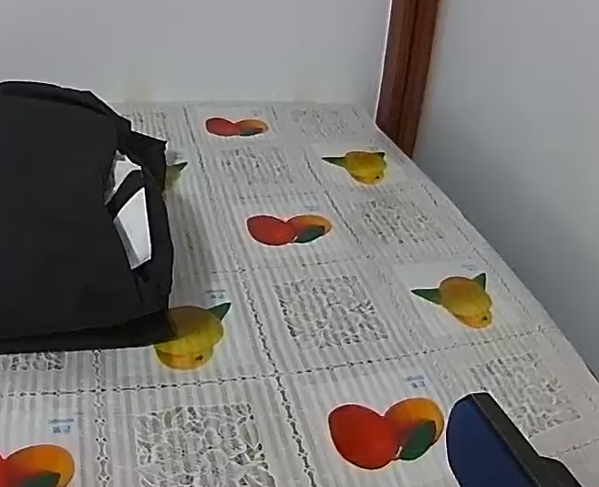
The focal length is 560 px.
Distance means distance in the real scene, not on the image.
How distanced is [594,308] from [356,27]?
1.627ft

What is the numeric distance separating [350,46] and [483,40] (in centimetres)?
22.0

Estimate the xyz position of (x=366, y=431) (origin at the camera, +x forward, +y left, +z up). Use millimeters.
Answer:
(365, -47, -125)

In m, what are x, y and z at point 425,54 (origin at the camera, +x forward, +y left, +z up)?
(0.755, -0.183, 0.262)

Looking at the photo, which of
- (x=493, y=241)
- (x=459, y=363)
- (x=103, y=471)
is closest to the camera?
(x=103, y=471)

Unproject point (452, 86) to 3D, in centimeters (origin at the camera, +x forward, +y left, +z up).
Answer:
(70.3, -20.4, 20.2)

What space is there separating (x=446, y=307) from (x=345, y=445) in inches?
7.19

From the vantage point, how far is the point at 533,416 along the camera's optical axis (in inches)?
15.78

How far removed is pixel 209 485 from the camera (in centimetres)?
31.3

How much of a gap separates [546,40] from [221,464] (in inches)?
19.47

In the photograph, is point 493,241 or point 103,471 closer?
point 103,471

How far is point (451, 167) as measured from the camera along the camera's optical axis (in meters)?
0.731

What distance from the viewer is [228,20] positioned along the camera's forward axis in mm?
708

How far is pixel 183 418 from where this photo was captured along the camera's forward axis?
34.8 cm

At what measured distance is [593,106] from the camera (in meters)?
0.472

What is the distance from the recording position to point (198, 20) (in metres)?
0.696

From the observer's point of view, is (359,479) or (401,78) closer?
(359,479)

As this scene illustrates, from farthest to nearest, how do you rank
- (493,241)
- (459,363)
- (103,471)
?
(493,241) > (459,363) > (103,471)

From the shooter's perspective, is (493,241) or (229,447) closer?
(229,447)

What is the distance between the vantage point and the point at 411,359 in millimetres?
435

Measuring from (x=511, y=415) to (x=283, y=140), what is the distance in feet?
1.402

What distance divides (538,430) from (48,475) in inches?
13.57

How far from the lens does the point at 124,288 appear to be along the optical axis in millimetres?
386
